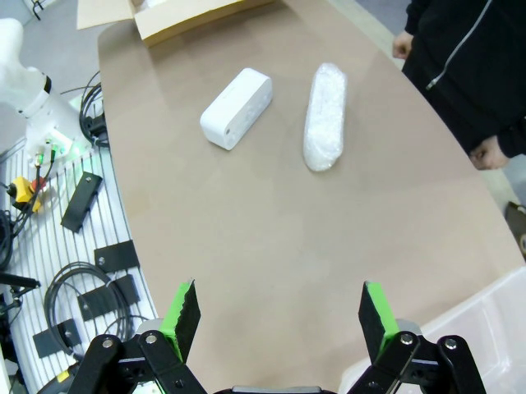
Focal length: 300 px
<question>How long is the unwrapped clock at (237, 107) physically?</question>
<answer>14.1cm</answer>
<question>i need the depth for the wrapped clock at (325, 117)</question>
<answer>41.1cm</answer>
